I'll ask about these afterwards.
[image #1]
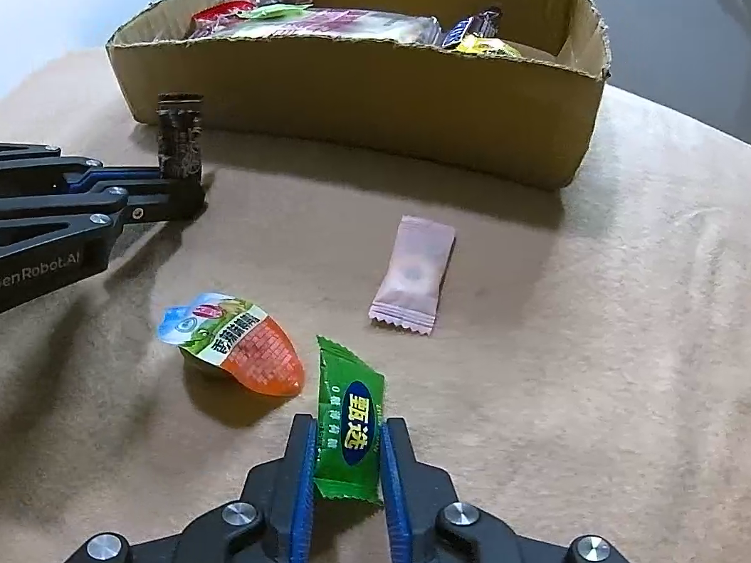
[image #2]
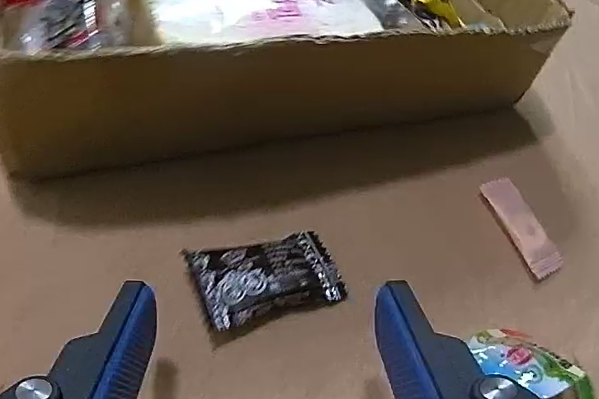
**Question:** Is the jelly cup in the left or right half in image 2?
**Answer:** Right.

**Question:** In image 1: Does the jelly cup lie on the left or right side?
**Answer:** Left.

